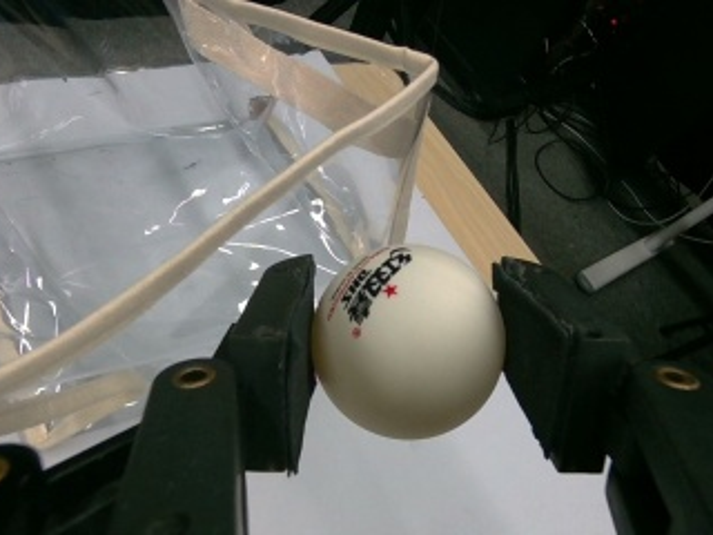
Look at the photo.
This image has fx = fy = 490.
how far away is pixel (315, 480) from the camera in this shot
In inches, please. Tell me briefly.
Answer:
Close to 11.9 inches.
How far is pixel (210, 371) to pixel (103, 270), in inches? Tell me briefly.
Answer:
Approximately 11.6 inches.
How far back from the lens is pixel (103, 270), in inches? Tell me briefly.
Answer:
About 12.8 inches.
